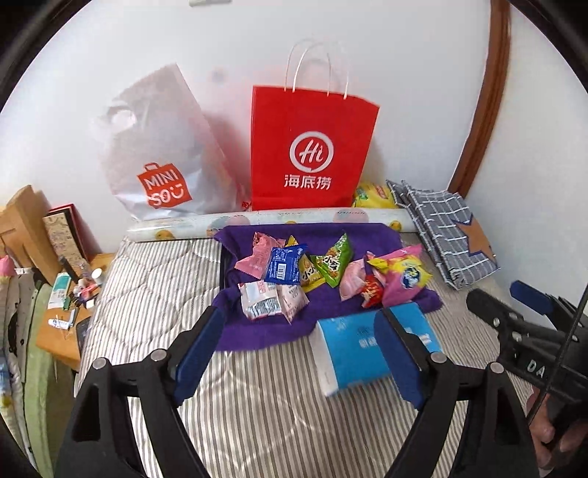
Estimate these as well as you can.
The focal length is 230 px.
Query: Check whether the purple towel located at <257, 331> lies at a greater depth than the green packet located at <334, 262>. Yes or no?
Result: no
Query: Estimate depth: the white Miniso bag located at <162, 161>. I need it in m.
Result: 0.307 meters
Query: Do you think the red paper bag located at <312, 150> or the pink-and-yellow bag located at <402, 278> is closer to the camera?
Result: the pink-and-yellow bag
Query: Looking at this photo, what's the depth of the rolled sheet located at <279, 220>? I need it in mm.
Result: 420 millimeters
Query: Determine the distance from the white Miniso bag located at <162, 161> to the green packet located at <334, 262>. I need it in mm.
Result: 337 millimeters
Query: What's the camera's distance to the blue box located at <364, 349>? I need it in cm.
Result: 23.1 centimeters
